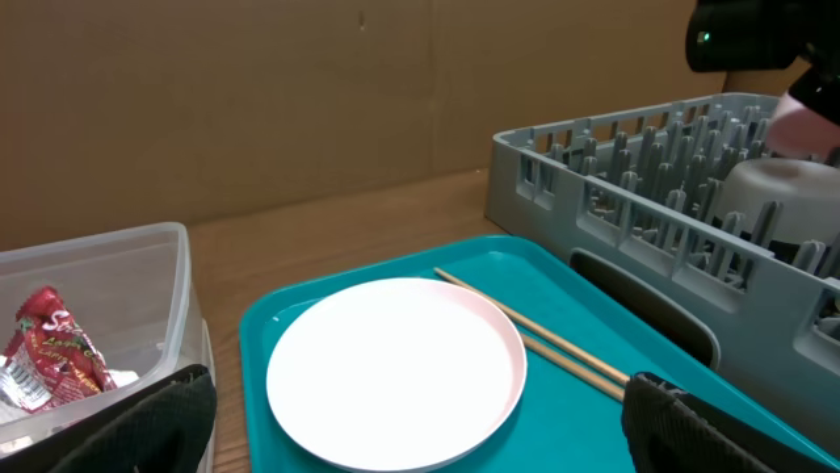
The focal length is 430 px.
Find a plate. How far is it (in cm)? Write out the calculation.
Pixel: (395, 380)
Edges: (267, 375), (525, 375)
Size in the image = 525 - 267 = 258 px
Real size ≈ 18.0 cm
Distance from the camera = focal length · real size / size in the image = 430 · 18.0 / 258 = 30.0 cm
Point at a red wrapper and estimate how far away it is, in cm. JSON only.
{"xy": [57, 369], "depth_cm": 24.4}
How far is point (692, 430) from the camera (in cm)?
7.2
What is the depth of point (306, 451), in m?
0.268
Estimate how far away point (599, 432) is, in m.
0.274
